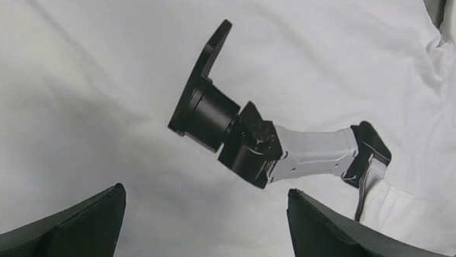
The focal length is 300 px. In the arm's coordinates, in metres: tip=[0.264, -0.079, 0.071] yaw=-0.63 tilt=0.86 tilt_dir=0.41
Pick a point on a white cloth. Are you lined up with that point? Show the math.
White cloth: at (83, 56)
Spot straight below the gripper: (163, 172)
Error right in the image ≈ -0.045 m
Error up in the image ≈ 0.069 m
Image right, in the arm's axes = (cos(yaw), sin(yaw)) = (cos(-0.63), sin(-0.63)) = (0.808, -0.589)
Image up, in the arm's axes = (-sin(yaw), cos(yaw)) = (0.589, 0.808)
Move = error right · image right + error up · image up = -0.045 · (0.808, -0.589) + 0.069 · (0.589, 0.808) = (0.004, 0.082) m
New position = tip + move = (0.264, -0.079) + (0.004, 0.082) = (0.268, 0.003) m
Length of the move = √(0.004² + 0.082²) = 0.082 m
Lined up (within 0.02 m)? 0.082 ≥ 0.02, so no
